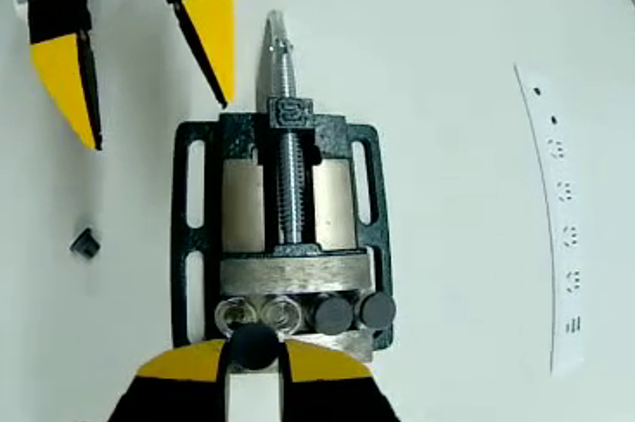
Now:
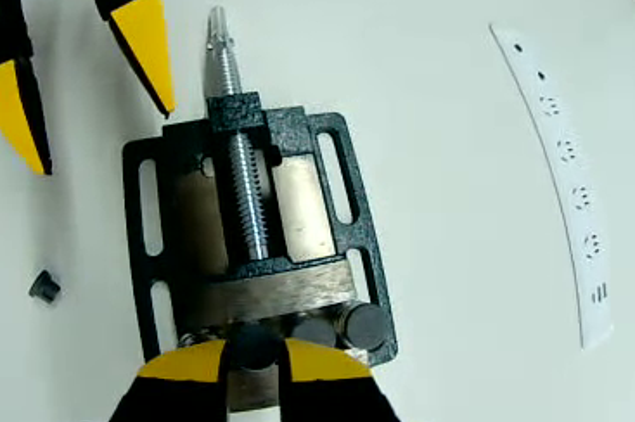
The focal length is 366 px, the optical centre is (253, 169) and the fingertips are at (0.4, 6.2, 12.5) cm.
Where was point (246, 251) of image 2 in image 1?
[283, 235]
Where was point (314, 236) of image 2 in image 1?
[340, 230]
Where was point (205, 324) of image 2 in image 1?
[240, 292]
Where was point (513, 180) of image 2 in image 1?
[512, 210]
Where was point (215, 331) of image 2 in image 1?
[248, 301]
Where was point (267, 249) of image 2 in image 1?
[301, 236]
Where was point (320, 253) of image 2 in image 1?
[345, 245]
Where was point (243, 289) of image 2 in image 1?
[276, 267]
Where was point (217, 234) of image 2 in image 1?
[257, 216]
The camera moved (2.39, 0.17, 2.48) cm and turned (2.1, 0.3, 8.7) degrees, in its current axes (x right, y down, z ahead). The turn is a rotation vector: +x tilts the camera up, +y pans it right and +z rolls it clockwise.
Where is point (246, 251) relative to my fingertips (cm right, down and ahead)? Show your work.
In image 1: (283, 235)
Lens distortion: small
Corrected for the turn = (283, 235) rotated by (-2.1, -0.3, -8.7) degrees = (292, 244)
Disparity in x = 292 − 246 = 46 px
Pixels from centre = 292 − 253 = 39 px
Depth = (focal length × move right − pixels from centre × move ahead) / disparity = (366 × 2.39 − 39 × 2.48) / 46 = (874.74 − 96.72) / 46 = 778.02 / 46 = 16.9 cm
Right of the camera = (x − centre x) × depth / focal length = (246 − 253) × 16.9 / 366 = -0.3 cm
Down from the camera = (y − centre y) × depth / focal length = (251 − 169) × 16.9 / 366 = 3.8 cm
From the fingertips = (right, down, depth) − fingertips = (-0.3, 3.8, 16.9) − (0.4, 6.2, 12.5) = (-0.7, -2.4, 4.4) cm
Is that point where the fingertips would close? no
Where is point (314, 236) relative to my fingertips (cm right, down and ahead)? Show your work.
In image 1: (340, 230)
Lens distortion: small
Corrected for the turn = (340, 230) rotated by (-2.1, -0.3, -8.7) degrees = (348, 230)
Disparity in x = 348 − 314 = 34 px
Pixels from centre = 348 − 253 = 95 px
Depth = (focal length × move right − pixels from centre × move ahead) / disparity = (366 × 2.39 − 95 × 2.48) / 34 = (874.74 − 235.6) / 34 = 639.14 / 34 = 18.8 cm
Right of the camera = (x − centre x) × depth / focal length = (314 − 253) × 18.8 / 366 = 3.1 cm
Down from the camera = (y − centre y) × depth / focal length = (236 − 169) × 18.8 / 366 = 3.4 cm
From the fingertips = (right, down, depth) − fingertips = (3.1, 3.4, 18.8) − (0.4, 6.2, 12.5) = (2.7, -2.8, 6.3) cm
Is that point where the fingertips would close? no
